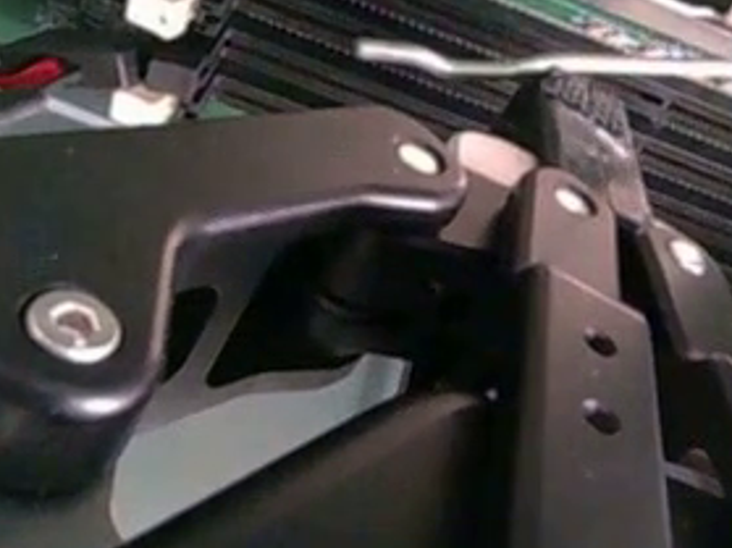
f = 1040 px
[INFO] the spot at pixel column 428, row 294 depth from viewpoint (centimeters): 11.2
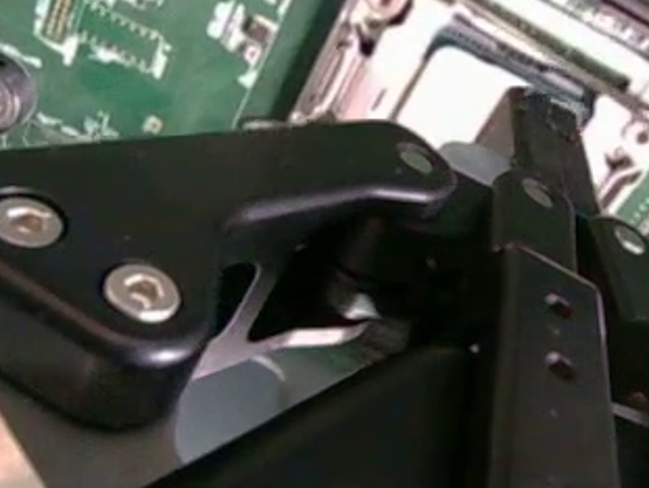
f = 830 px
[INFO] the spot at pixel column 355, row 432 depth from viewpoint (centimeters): 7.6
